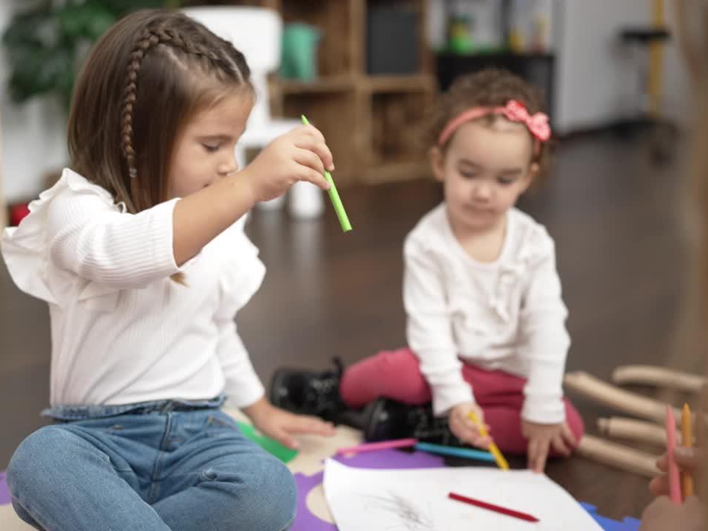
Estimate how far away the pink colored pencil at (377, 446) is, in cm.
112.7
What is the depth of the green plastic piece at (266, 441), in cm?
114.1
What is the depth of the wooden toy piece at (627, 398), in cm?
128.7
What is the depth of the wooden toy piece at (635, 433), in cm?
116.8
